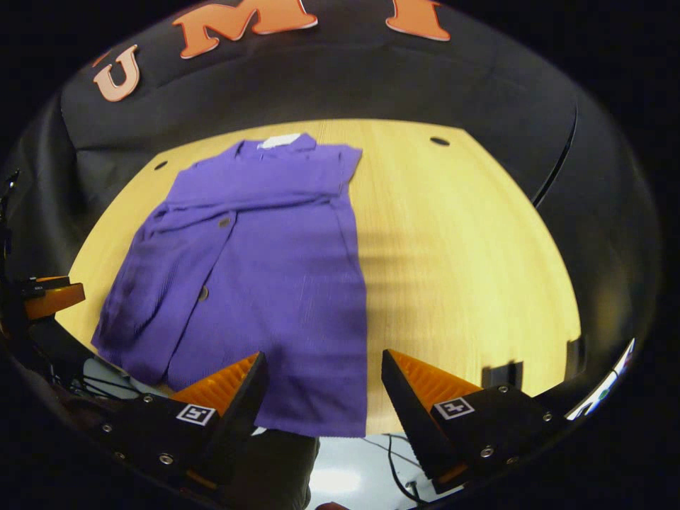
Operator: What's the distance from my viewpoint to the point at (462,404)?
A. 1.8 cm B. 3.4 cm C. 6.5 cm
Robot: C.
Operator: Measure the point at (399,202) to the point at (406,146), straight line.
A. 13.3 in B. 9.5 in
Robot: B.
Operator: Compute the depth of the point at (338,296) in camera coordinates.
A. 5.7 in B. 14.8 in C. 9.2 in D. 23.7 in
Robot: C.
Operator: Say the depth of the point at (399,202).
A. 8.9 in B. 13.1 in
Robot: B.
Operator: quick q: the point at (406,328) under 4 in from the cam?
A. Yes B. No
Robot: B.
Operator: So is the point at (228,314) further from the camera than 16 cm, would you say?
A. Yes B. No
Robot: A.
